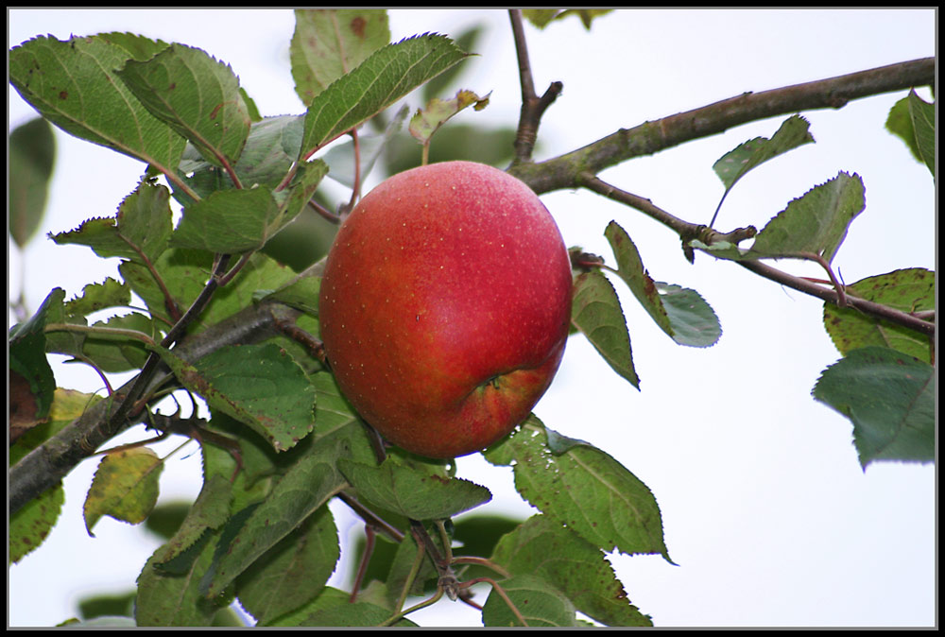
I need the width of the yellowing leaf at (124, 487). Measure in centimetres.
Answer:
Best guess: 2.1 cm.
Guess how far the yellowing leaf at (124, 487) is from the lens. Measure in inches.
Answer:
Its depth is about 13.7 in.
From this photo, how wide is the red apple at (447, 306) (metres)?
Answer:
I'd estimate 0.073 m.
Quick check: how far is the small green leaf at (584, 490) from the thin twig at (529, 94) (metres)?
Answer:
approx 0.116 m
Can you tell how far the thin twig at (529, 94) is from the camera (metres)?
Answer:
Around 0.334 m.
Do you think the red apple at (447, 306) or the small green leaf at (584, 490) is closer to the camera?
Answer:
Pretty sure it's the red apple.
